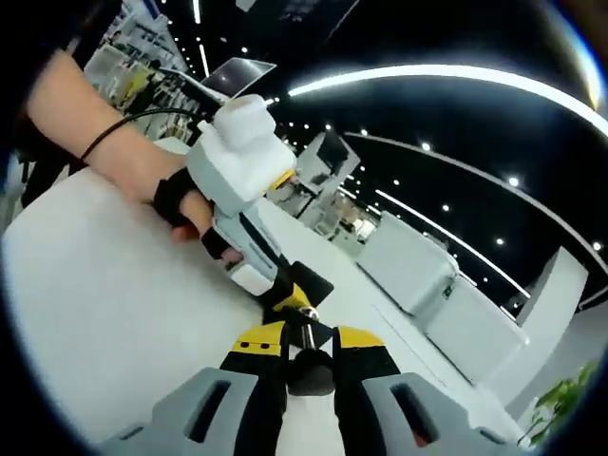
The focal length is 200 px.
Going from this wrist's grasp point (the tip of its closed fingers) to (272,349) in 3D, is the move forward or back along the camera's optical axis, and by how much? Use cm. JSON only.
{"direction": "back", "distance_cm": 5.1}

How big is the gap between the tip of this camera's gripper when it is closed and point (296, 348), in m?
0.053

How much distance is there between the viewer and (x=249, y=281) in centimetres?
14.2

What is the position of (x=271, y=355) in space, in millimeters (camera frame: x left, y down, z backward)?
(18, 54, -72)

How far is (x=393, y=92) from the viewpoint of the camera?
7.580 feet

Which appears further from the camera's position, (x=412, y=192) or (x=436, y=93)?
(x=412, y=192)

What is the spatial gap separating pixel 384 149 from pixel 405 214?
1.716m

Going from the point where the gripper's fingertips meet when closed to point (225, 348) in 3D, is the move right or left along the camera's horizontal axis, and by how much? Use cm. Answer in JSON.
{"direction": "left", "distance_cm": 6.6}

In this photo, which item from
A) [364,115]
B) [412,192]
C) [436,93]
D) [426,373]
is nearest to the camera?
[426,373]

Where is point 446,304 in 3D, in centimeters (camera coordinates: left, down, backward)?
(-48.2, 27.6, -56.9)

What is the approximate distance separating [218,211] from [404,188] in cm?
499.8

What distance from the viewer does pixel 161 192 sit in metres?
0.119

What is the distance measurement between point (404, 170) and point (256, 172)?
4.601 m

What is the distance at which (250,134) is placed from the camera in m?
0.108

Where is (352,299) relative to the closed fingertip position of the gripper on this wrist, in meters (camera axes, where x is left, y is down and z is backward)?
(-0.074, 0.096, -0.272)

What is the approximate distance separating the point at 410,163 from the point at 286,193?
2.893 metres

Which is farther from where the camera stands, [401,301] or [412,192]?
[412,192]

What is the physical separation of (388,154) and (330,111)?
1.582m

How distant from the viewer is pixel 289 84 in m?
3.398

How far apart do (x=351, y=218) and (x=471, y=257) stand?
10.628 feet

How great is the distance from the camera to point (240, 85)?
0.548 meters

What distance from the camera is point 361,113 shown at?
3.303m

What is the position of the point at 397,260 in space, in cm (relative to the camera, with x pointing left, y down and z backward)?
(-35.3, 13.5, -77.5)

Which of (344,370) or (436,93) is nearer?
(344,370)

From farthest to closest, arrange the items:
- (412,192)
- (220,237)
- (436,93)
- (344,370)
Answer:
(412,192), (436,93), (220,237), (344,370)

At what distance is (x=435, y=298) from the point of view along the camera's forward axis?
0.705 meters

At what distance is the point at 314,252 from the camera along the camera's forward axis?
0.524 meters
